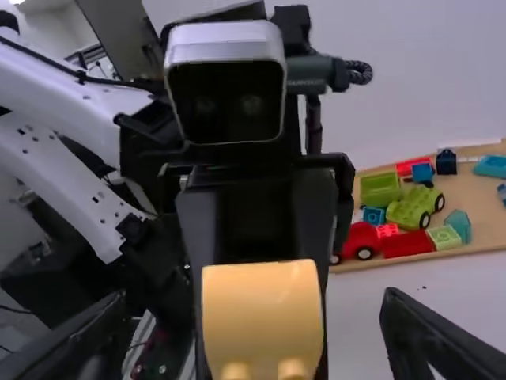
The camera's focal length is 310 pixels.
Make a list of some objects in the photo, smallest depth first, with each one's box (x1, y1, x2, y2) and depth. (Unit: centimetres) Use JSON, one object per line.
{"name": "teal toy block", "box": [426, 225, 463, 251], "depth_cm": 42.4}
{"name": "blue toy block", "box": [444, 210, 471, 244], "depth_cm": 42.6}
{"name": "red toy block", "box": [381, 230, 435, 259], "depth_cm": 43.6}
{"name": "red toy block", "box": [376, 223, 399, 240], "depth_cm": 47.2}
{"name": "green toy car", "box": [386, 185, 445, 230], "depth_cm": 48.1}
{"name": "wooden tray", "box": [330, 139, 506, 273], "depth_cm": 49.4}
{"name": "blue toy block", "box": [363, 207, 385, 226], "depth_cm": 51.1}
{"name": "dark blue toy block", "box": [436, 149, 457, 175], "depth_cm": 55.1}
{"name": "blue toy block", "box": [412, 163, 433, 183], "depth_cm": 55.7}
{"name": "red toy block", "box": [396, 156, 431, 177], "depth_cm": 61.5}

